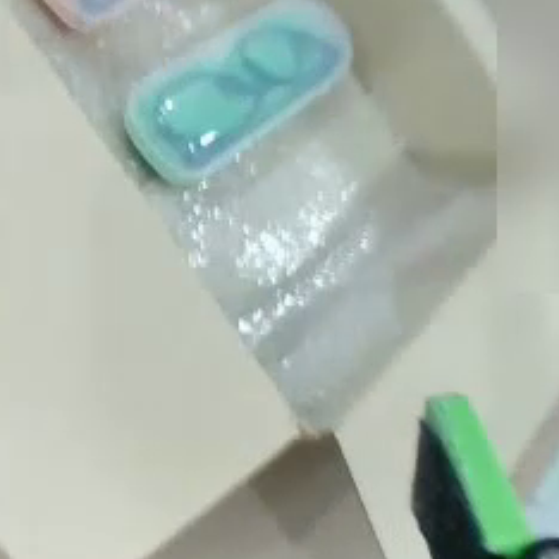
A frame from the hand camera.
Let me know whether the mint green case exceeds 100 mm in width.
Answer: Nope
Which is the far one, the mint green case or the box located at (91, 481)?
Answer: The mint green case
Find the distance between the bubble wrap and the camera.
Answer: 503 mm
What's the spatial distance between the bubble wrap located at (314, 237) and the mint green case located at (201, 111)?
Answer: 102 mm
